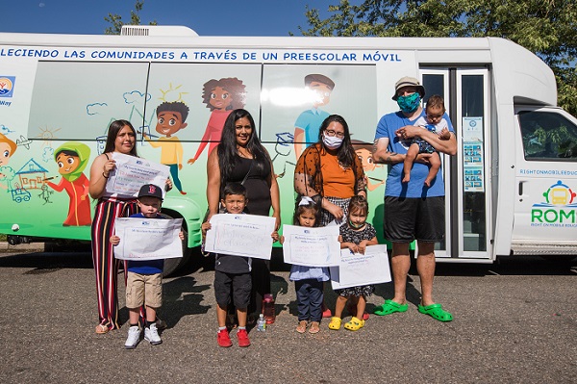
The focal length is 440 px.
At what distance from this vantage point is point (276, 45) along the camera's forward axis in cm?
571

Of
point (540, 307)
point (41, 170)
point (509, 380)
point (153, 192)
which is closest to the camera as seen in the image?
point (509, 380)

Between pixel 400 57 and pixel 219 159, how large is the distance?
3.13 meters

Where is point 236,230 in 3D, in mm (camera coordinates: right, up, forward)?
(-420, -308, 3506)

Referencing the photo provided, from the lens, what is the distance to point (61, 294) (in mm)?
4938

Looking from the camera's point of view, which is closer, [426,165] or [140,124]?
[426,165]

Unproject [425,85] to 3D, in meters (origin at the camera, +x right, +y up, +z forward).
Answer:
(1.78, 1.39, 5.69)

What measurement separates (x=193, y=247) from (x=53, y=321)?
7.50 ft

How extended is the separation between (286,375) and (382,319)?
1.45m

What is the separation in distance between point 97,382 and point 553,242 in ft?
18.0

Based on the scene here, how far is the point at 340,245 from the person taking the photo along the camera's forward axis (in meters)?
3.76

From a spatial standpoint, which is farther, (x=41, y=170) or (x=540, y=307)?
(x=41, y=170)

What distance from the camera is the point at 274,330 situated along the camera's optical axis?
12.5 feet

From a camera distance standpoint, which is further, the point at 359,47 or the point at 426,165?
the point at 359,47

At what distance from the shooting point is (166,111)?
220 inches

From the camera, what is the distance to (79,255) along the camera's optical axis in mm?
7691

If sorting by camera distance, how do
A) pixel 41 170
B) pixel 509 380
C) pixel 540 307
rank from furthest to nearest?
pixel 41 170, pixel 540 307, pixel 509 380

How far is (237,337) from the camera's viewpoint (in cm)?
363

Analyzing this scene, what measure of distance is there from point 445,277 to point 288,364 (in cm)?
351

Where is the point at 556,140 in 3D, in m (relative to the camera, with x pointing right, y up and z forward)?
(3.53, 0.68, 5.77)

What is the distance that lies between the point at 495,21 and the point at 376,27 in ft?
11.0

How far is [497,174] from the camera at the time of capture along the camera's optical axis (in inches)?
216

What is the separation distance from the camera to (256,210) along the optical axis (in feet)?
12.4
